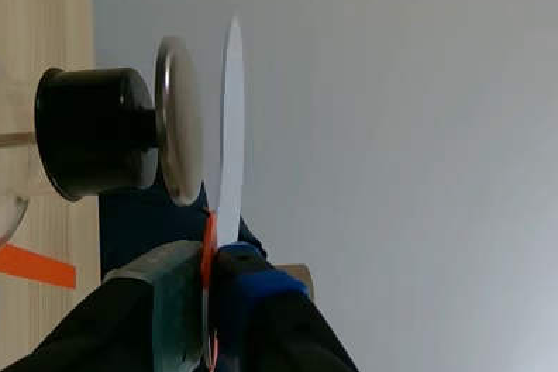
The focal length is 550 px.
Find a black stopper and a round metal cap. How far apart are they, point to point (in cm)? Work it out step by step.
Black stopper: at (93, 128), depth ≈ 15.0 cm
Round metal cap: at (176, 117), depth ≈ 14.8 cm
Gap across the image ≈ 2.3 cm
Depth gap = 15.0 − 14.8 = 0.2 cm
Straight-line distance = √(gap across the image² + depth gap²) = √(2.3² + 0.2²) = 2.3 cm
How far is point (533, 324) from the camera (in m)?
1.249
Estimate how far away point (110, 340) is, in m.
0.084
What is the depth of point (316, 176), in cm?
104.9
